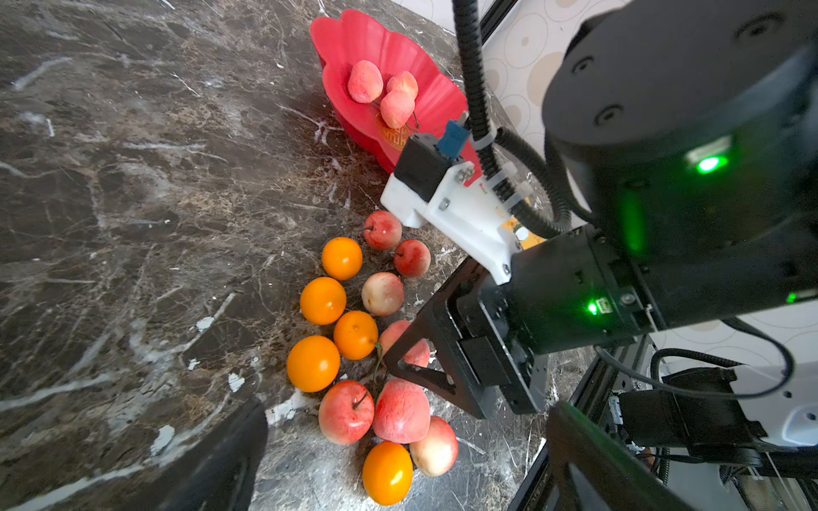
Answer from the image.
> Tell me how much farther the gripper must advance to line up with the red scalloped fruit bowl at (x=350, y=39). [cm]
~35.9 cm.
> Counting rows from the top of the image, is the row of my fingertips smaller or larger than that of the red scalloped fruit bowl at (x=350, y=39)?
Larger.
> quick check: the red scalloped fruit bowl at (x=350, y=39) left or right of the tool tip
Left.
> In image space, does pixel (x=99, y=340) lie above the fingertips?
Yes.
